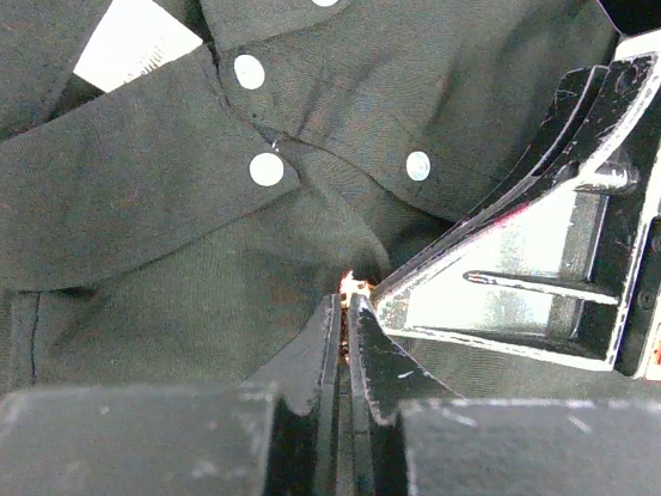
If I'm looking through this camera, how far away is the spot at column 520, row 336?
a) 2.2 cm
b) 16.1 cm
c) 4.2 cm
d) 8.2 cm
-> b)
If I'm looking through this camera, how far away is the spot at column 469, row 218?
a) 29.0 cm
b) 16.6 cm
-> b)
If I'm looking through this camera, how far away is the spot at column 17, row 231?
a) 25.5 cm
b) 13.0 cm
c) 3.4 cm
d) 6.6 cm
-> b)
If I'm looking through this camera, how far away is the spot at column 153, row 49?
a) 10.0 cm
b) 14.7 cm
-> b)
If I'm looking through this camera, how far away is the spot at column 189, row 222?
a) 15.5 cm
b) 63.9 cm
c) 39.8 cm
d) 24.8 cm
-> a)
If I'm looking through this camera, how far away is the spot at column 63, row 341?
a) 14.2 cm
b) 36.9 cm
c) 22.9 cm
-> a)
